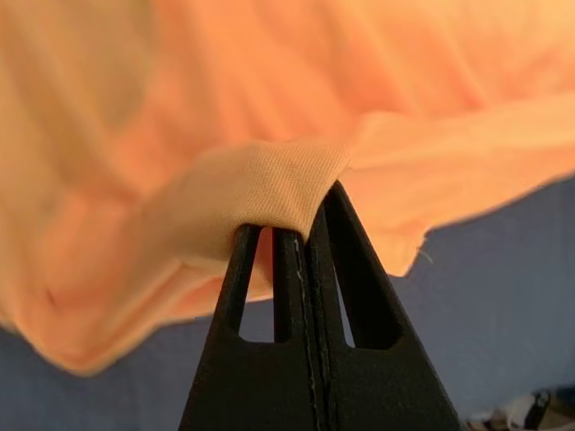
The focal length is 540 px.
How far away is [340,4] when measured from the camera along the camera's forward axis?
24.3cm

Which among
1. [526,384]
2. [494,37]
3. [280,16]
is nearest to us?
[280,16]

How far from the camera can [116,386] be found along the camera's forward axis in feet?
0.68

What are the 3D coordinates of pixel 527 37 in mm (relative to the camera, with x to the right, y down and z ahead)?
(143, -107, 331)

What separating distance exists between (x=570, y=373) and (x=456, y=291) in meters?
0.20

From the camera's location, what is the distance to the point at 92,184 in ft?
0.62

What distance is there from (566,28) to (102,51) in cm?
30.0

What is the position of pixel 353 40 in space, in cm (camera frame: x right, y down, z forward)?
(3.0, -8.2, 25.2)

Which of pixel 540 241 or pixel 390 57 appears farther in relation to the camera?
pixel 540 241

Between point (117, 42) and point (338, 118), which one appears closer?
point (117, 42)

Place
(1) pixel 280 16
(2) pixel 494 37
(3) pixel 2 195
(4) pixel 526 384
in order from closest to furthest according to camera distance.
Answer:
(3) pixel 2 195
(1) pixel 280 16
(2) pixel 494 37
(4) pixel 526 384

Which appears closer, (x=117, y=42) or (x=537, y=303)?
(x=117, y=42)

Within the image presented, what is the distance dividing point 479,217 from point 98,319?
0.764 ft

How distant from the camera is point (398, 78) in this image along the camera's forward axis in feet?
0.90

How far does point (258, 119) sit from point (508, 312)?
0.774ft

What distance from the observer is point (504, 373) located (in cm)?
39.4

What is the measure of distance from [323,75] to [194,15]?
69 millimetres

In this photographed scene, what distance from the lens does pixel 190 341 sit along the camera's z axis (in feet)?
0.73

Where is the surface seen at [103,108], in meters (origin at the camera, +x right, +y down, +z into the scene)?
(-0.066, -0.038, 0.188)

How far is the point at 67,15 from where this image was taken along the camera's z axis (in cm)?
17.8

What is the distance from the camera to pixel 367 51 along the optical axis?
258 mm

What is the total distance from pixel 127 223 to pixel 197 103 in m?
0.05

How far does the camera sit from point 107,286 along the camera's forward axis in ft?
0.63
